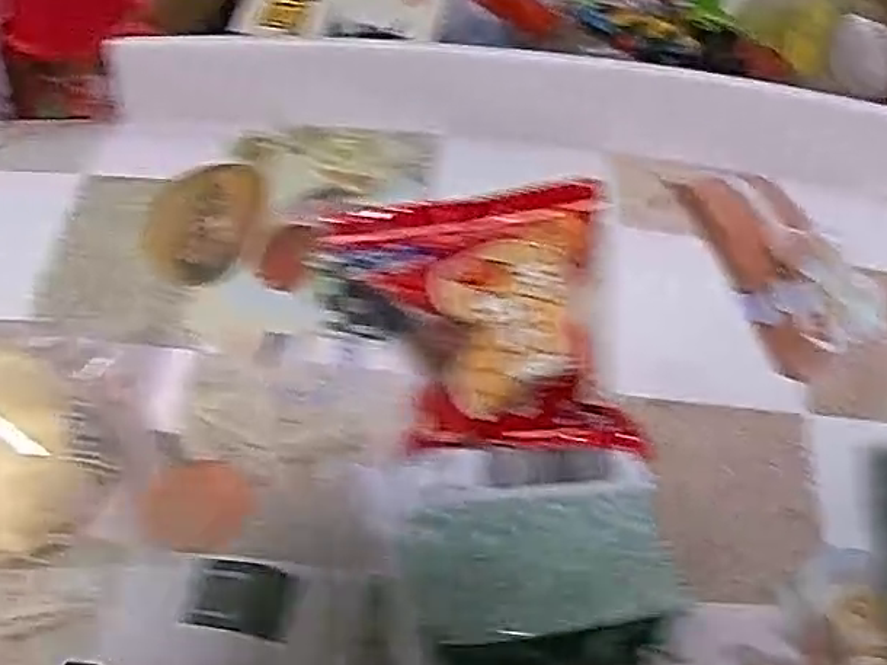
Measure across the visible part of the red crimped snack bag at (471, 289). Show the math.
Real size: about 6.4 cm
Endpoints: (456, 200), (498, 444)
Apparent size = sqrt((498 - 456)^2 + (444 - 200)^2) = 248 px
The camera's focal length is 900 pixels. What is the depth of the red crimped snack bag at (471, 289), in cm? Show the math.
Distance = focal length * real size / apparent size = 900 * 6.4 / 248 = 23.2 cm
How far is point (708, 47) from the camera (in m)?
0.488
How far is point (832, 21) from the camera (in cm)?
41.4
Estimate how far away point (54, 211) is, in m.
0.277
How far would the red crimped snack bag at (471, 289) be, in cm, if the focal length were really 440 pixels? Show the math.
Distance = focal length * real size / apparent size = 440 * 6.4 / 248 = 11.4 cm
